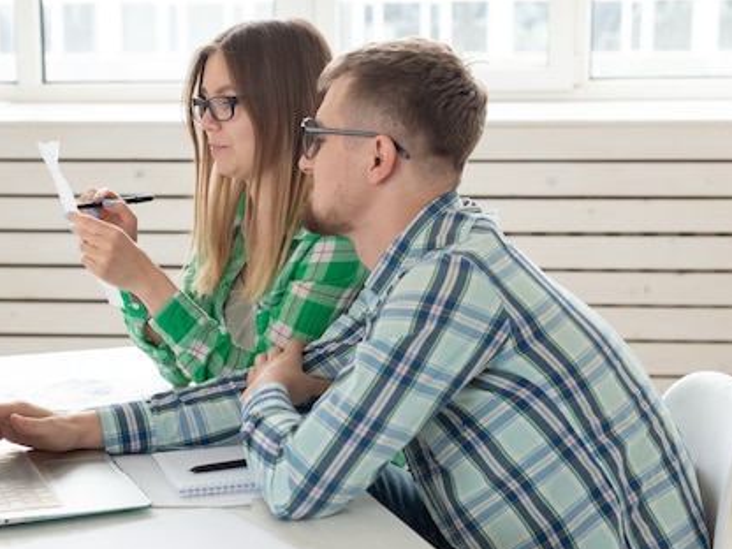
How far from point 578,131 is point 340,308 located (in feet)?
6.07

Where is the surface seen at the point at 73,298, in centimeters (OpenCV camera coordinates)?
(-78, 6, 404)

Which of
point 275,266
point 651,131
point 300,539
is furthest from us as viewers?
point 651,131

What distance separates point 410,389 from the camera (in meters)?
1.62

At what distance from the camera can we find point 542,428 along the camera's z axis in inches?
66.3

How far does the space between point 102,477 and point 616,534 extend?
58cm

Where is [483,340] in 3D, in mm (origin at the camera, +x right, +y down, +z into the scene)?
(127, 72, 1652)

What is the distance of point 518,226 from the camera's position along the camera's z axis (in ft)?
12.8

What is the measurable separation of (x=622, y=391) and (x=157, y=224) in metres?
2.41

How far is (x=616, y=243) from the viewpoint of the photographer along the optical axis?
390 centimetres

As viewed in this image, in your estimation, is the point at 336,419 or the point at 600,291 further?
the point at 600,291

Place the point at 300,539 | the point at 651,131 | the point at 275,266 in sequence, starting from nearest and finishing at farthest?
the point at 300,539 < the point at 275,266 < the point at 651,131

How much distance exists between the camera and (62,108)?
4.27 meters

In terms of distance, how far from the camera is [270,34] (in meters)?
2.31

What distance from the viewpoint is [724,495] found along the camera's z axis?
178 centimetres

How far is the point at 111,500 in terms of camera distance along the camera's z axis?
64.2 inches

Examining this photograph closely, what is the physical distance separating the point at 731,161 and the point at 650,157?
0.20 meters

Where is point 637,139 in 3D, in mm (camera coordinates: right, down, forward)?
(682, -338, 3853)

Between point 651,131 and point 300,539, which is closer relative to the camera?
point 300,539

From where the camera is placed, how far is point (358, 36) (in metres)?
4.34

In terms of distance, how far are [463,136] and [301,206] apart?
0.51 meters

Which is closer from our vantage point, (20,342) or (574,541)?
(574,541)

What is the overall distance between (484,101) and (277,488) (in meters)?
0.56
